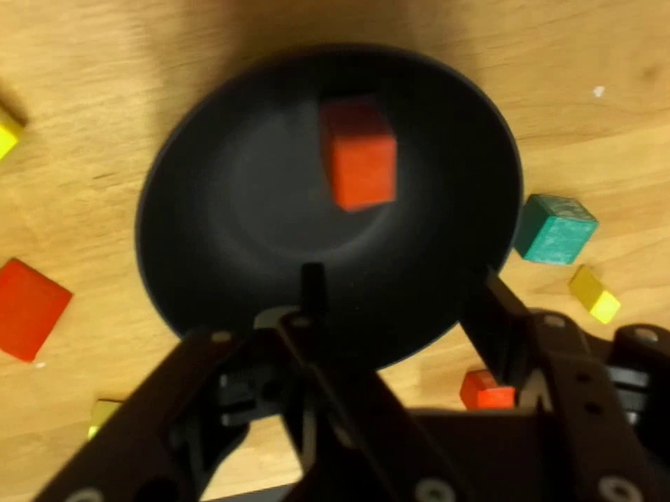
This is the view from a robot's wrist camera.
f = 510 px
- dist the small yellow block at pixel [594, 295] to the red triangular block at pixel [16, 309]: 351 millimeters
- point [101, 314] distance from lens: 315 millimeters
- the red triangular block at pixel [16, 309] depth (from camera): 274 millimeters
